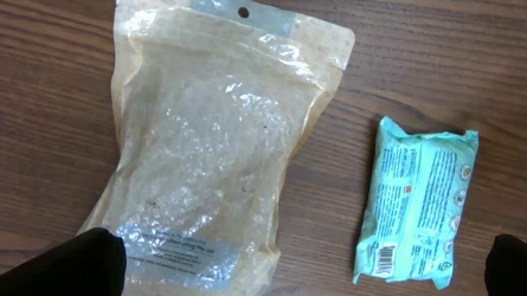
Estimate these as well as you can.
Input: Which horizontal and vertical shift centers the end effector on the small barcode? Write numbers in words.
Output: Right by sixty-four millimetres, down by one hundred fifty-three millimetres.
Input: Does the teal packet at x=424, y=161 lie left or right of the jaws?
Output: Right.
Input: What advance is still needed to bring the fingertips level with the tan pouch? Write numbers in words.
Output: One hundred sixty-nine millimetres.
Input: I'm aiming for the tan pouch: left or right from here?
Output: Left.
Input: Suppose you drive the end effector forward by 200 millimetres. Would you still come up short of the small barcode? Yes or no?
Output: No.
